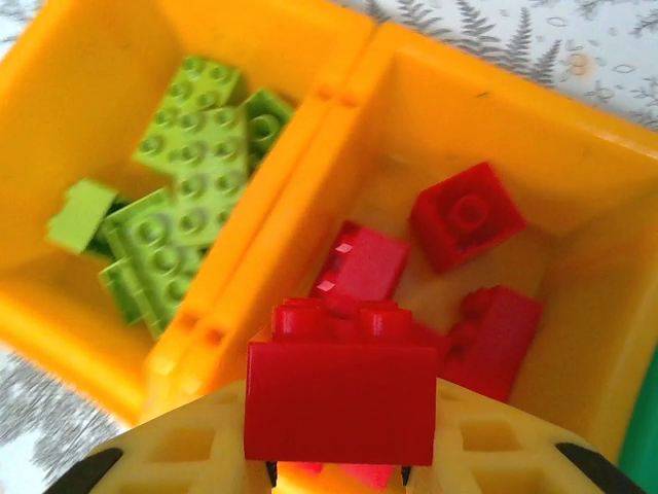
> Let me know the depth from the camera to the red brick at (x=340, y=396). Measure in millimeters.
64mm
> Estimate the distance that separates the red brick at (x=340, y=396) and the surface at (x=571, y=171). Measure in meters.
0.131m
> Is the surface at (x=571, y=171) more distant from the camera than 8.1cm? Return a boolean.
true
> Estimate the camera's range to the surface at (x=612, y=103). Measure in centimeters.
21.4cm
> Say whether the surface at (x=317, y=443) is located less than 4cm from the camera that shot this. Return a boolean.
false
